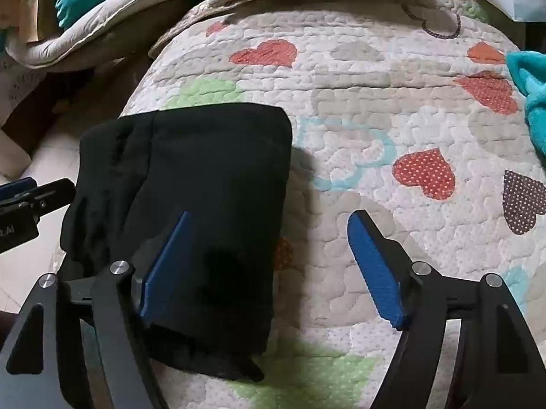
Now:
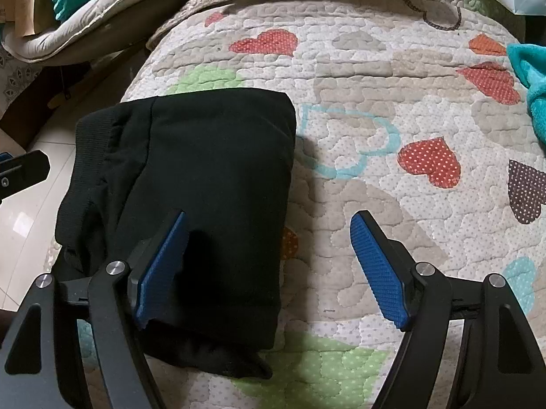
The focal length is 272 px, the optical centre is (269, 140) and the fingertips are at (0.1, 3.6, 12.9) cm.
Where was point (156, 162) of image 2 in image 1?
[156, 175]
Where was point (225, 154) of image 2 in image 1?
[222, 169]
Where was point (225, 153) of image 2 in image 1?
[222, 168]
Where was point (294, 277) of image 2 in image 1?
[288, 286]
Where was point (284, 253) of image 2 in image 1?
[279, 263]
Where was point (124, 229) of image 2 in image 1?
[126, 238]
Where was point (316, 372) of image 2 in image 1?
[307, 376]
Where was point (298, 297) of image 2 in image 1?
[292, 304]
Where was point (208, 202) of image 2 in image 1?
[205, 216]
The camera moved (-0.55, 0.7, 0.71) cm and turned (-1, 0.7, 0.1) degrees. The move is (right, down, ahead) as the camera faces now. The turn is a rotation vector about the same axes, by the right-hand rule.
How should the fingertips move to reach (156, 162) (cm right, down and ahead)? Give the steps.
Same point in image 1: (156, 175)
Lens distortion: small
Corrected for the turn = (156, 175) rotated by (1, -0.7, -0.1) degrees = (152, 171)
Disparity in y = 171 − 162 = 9 px, too small to triangulate
Estimated depth ≈ 16.3 cm
Right of the camera ≈ -7.3 cm
Down from the camera ≈ 1.4 cm
Offset = (right, down, depth) − fingertips = (-7.3, 1.4, 16.3) − (0.1, 3.6, 12.9) = (-7.4, -2.2, 3.4) cm
Is that point where the fingertips would close? no
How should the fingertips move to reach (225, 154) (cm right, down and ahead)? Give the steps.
Same point in image 1: (222, 169)
Lens distortion: small
Corrected for the turn = (222, 169) rotated by (1, -0.7, -0.1) degrees = (219, 164)
Disparity in y = 164 − 154 = 10 px
Pixels from centre = 164 − 140 = 24 px
Depth = (focal length × move down − pixels from centre × move ahead) ÷ disparity = (272 × 0.7 − 24 × 0.71) ÷ 10 = (190.4 − 17.04) ÷ 10 = 173.36 ÷ 10 = 17.3 cm
Right of the camera = (x − centre x) × depth ÷ focal length = (225 − 269) × 17.3 ÷ 272 = -2.8 cm
Down from the camera = (y − centre y) × depth ÷ focal length = (154 − 140) × 17.3 ÷ 272 = 0.9 cm
Offset = (right, down, depth) − fingertips = (-2.8, 0.9, 17.3) − (0.1, 3.6, 12.9) = (-2.9, -2.7, 4.4) cm
Is that point where the fingertips would close? no
